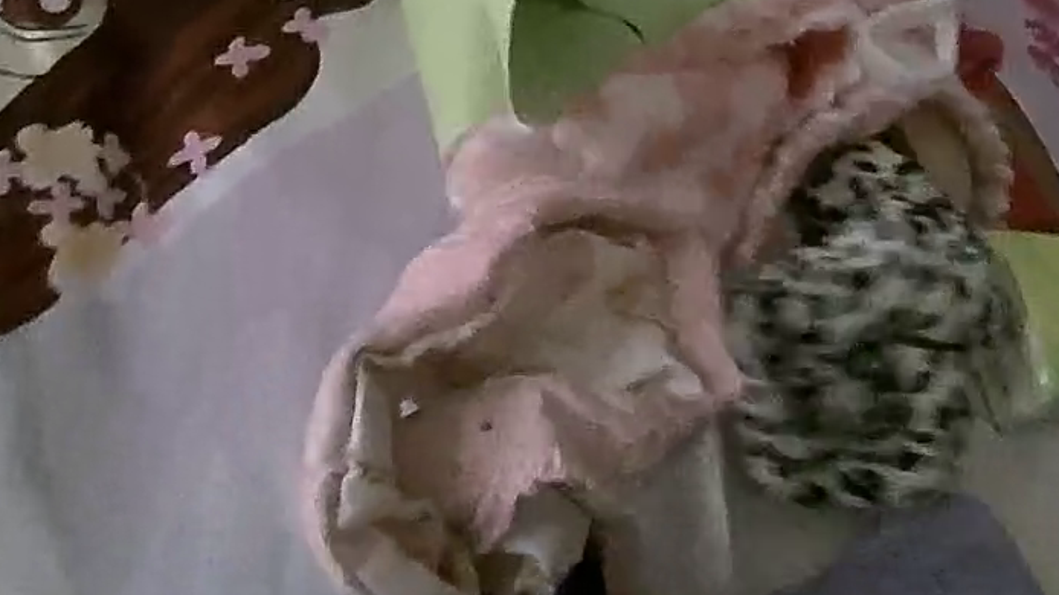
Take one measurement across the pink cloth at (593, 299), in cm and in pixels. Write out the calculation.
Real span: about 5.1 cm
Edges: (449, 165), (715, 412)
Span in the image = sqrt((715 - 449)^2 + (412 - 165)^2) = 363 px
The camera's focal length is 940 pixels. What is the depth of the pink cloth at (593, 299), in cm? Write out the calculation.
Distance from the camera = focal length * real span / span in the image = 940 * 5.1 / 363 = 13.2 cm
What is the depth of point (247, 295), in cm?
16.4
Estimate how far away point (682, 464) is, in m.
0.173
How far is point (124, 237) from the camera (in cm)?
16.3
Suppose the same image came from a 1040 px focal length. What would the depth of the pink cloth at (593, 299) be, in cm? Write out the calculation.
Distance from the camera = focal length * real span / span in the image = 1040 * 5.1 / 363 = 14.6 cm
